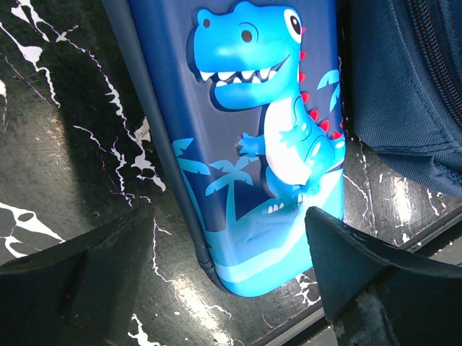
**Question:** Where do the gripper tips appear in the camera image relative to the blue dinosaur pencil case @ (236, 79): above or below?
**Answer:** below

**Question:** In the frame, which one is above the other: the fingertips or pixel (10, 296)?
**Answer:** the fingertips

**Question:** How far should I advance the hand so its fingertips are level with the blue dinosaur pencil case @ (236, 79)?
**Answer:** 19 millimeters

